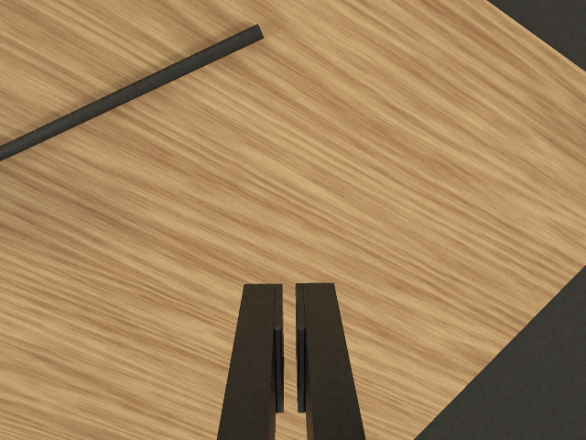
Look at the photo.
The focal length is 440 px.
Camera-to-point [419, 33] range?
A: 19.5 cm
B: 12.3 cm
B: 12.3 cm
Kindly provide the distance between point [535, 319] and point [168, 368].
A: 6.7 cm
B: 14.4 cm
B: 14.4 cm
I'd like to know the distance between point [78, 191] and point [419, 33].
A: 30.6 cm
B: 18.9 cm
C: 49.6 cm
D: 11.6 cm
D: 11.6 cm
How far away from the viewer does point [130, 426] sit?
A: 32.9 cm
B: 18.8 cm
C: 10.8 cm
B: 18.8 cm
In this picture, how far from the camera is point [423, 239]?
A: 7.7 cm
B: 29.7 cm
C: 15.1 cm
C: 15.1 cm
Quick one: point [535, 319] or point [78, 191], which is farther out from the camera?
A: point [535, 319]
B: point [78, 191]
A: point [535, 319]
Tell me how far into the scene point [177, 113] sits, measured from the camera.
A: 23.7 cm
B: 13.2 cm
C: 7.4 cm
B: 13.2 cm
